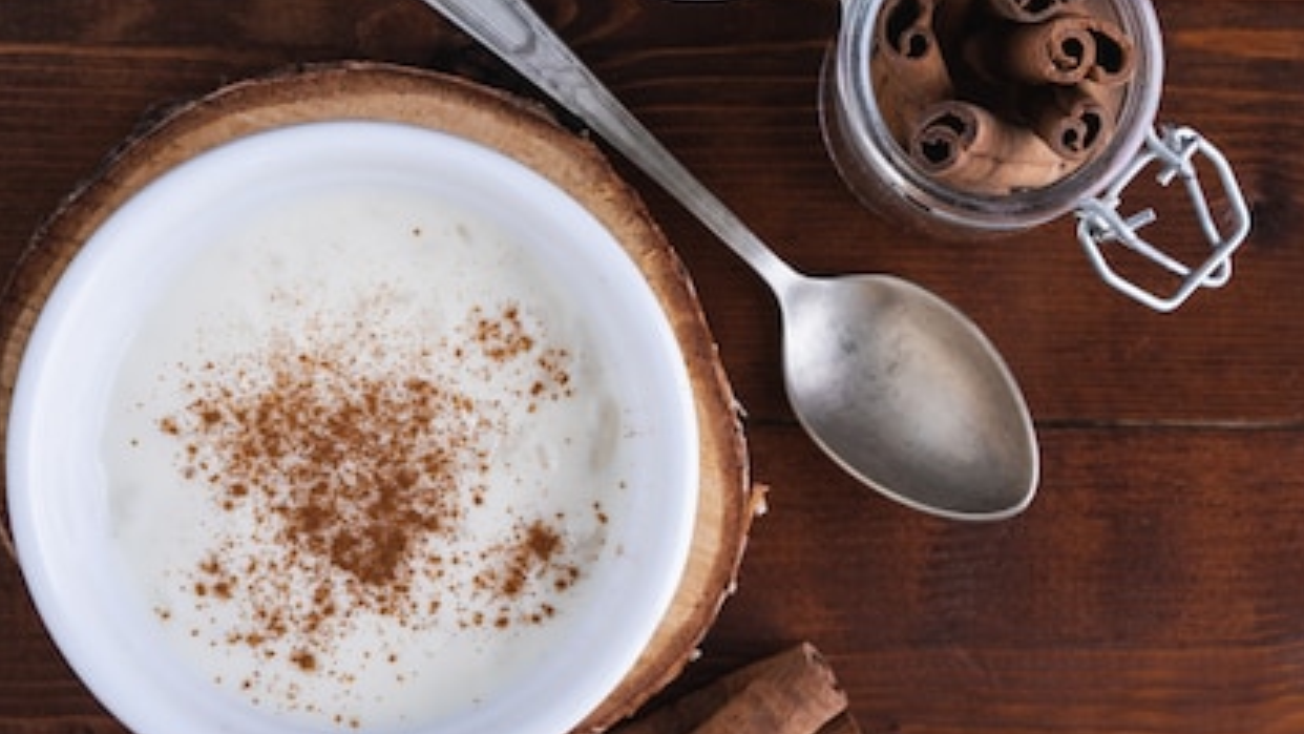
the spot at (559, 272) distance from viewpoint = 460 mm
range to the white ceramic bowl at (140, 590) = 460 mm
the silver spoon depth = 507 mm
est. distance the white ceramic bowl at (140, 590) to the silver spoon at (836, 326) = 126 mm
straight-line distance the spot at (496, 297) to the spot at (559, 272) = 11 mm
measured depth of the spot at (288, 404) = 463 mm
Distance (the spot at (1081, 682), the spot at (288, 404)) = 150 mm
